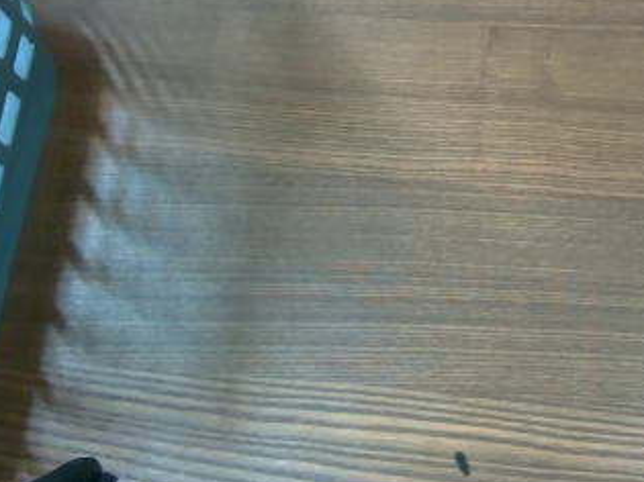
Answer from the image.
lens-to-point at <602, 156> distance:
36.8 cm
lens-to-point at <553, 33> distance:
39.0 cm
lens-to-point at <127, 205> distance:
40.3 cm
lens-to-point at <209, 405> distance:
37.0 cm
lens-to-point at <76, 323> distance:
39.2 cm
